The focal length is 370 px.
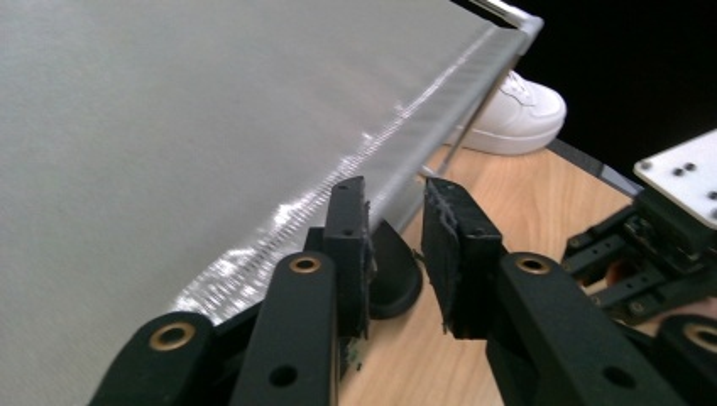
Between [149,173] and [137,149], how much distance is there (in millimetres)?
14

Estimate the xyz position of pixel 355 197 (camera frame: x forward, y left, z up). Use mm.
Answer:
(96, 1, 2)

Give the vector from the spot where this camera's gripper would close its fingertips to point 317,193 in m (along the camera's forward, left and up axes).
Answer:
(0.041, 0.027, 0.006)

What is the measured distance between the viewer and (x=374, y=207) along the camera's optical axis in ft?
0.484

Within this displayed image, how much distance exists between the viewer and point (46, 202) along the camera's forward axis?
12.8cm

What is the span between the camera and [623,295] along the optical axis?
0.235 m

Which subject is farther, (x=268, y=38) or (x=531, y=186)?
(x=531, y=186)

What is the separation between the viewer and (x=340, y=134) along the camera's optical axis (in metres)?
0.179

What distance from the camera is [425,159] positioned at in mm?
173

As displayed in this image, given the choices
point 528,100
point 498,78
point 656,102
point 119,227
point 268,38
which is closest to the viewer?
point 119,227

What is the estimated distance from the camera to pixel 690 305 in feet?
0.756

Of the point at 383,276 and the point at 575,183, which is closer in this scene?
the point at 383,276

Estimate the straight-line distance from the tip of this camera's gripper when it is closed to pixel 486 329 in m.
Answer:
0.044

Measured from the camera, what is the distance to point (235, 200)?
0.473 feet

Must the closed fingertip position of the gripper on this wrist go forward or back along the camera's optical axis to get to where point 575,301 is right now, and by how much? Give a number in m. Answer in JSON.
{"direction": "back", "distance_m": 0.050}

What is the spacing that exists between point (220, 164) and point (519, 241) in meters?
0.360

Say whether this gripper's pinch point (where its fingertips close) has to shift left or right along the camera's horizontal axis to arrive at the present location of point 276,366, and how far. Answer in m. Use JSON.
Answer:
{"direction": "left", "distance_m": 0.021}

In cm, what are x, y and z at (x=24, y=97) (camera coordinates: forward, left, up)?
(15.1, 13.8, 4.4)

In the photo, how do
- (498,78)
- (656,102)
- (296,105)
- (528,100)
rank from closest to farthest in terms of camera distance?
(296,105) < (498,78) < (528,100) < (656,102)

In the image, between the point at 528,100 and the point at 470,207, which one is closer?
the point at 470,207

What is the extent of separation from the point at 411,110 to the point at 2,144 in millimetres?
176

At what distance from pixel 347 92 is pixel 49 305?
153mm

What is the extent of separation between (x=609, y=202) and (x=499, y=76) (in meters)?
0.346

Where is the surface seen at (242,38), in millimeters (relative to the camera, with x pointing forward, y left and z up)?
(203, 64, 91)

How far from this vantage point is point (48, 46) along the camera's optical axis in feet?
0.551

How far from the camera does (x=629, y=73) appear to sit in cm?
93.5

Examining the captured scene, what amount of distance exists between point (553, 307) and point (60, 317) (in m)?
0.131
